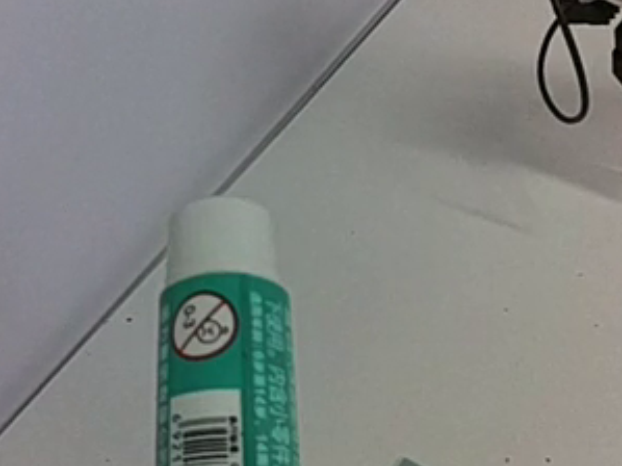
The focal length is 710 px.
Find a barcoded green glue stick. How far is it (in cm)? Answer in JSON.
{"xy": [227, 437], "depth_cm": 8.3}
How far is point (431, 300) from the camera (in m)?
0.522
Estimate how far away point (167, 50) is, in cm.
65.8
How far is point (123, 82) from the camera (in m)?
0.635
